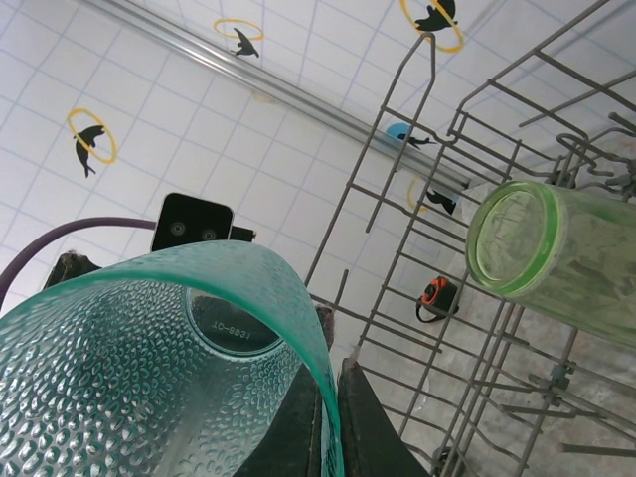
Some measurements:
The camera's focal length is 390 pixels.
How far from the camera would you say the point at (349, 288) is?
Estimated at 0.764 m.
I'd like the distance from the camera to the point at (465, 180).
The point at (465, 180) sits about 0.776 m away.
Which is nearer to us in this shot, the point at (418, 67) or the point at (276, 148)?
The point at (418, 67) is nearer.
Distance of the point at (24, 95) from the lens?
0.681 m or so.
how far away is the point at (365, 355) from the camera in this shot
Its depth is about 0.756 m.
Straight-line distance, the point at (276, 148) to the point at (24, 95)?
I get 0.453 m.
